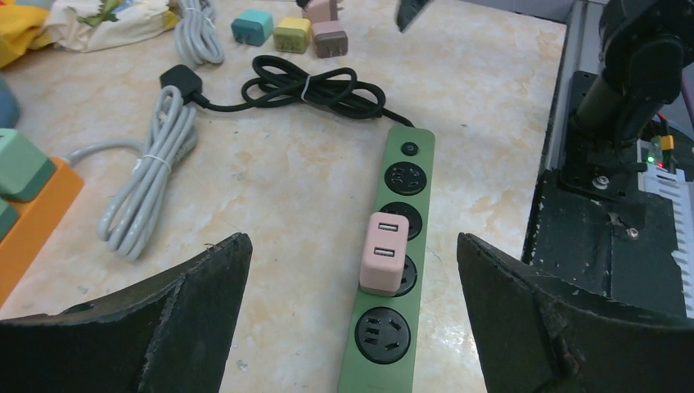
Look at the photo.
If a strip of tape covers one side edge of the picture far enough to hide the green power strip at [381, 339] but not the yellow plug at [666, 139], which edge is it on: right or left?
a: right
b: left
b
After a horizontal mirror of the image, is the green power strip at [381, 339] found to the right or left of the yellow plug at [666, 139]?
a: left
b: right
b
